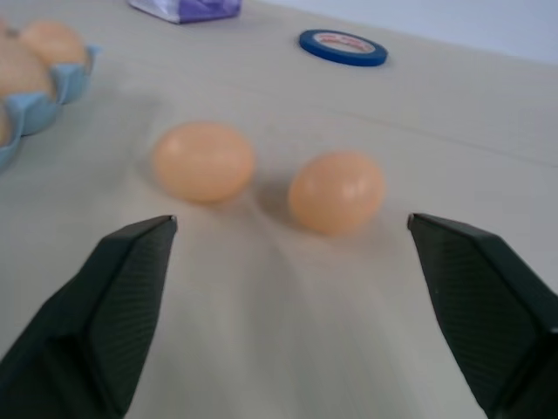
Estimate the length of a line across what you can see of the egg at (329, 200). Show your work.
Actual size ≈ 4.9 cm
Opposite edges: (305, 225), (370, 160)
Apparent size = sqrt((370 - 305)^2 + (225 - 160)^2) = 92 px
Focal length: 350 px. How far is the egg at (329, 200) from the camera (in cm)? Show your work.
Distance from the camera = focal length * actual size / apparent size = 350 * 4.9 / 92 = 18.6 cm
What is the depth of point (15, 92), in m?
0.202
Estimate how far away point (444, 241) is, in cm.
8.4
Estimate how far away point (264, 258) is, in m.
0.166
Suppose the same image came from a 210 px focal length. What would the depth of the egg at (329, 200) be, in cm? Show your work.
Distance from the camera = focal length * actual size / apparent size = 210 * 4.9 / 92 = 11.2 cm
